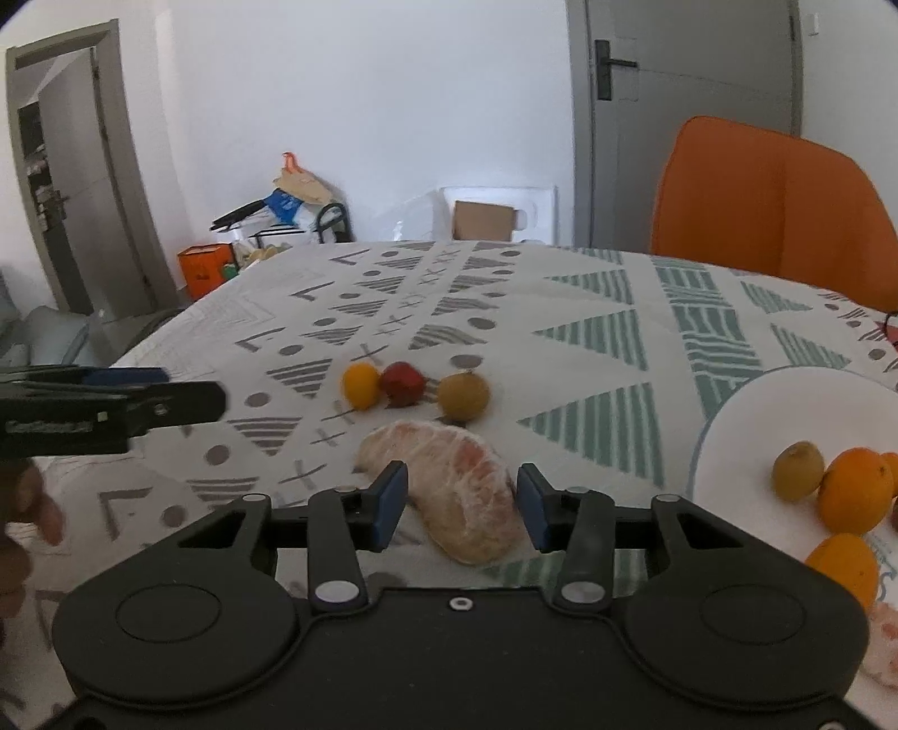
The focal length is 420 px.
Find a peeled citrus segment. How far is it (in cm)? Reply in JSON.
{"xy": [449, 483], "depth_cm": 13.5}
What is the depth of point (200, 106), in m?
1.597
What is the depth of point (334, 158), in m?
1.629
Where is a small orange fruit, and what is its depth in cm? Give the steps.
Pixel: (361, 385)
Endpoints: (359, 361), (361, 411)
Apparent size = √((361 − 359)² + (411 − 361)²) = 50 px
Actual size ≈ 2.8 cm
Depth = focal length × actual size / apparent size = 420 × 2.8 / 50 = 23.5 cm
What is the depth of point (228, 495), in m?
0.185
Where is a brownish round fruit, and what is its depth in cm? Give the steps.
Pixel: (463, 396)
Endpoints: (435, 398), (490, 398)
Apparent size = 490 − 435 = 55 px
Actual size ≈ 2.8 cm
Depth = focal length × actual size / apparent size = 420 × 2.8 / 55 = 21.4 cm
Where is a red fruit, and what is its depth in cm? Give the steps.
Pixel: (403, 383)
Endpoints: (390, 365), (416, 402)
Apparent size = √((416 − 390)² + (402 − 365)²) = 45 px
Actual size ≈ 2.5 cm
Depth = focal length × actual size / apparent size = 420 × 2.5 / 45 = 23.3 cm
